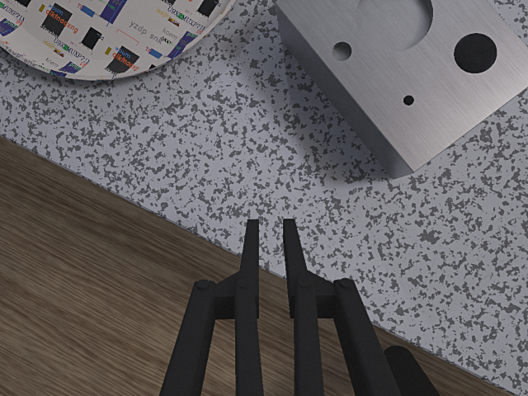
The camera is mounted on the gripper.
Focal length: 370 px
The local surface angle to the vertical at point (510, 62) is 90 degrees.
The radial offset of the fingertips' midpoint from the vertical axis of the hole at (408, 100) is 10.3 centimetres.
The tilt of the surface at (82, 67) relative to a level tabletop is 25 degrees.
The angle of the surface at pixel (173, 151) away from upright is 90 degrees.
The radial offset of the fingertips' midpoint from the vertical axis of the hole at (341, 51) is 10.7 centimetres.
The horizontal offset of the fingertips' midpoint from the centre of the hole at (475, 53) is 14.6 centimetres.
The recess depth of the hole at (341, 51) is 0.7 centimetres.
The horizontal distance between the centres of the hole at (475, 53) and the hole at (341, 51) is 7.3 centimetres.
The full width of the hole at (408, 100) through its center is 0.6 centimetres.
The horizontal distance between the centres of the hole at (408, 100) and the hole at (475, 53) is 4.4 centimetres.
